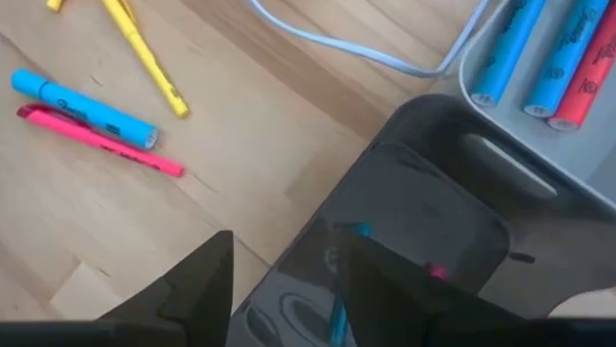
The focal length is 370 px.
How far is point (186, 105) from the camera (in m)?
0.283
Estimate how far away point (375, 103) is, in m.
0.273
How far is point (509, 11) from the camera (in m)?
0.261
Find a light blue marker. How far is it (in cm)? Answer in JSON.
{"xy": [592, 1], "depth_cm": 24.7}
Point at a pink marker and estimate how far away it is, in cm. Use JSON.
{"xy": [40, 114], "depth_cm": 28.0}
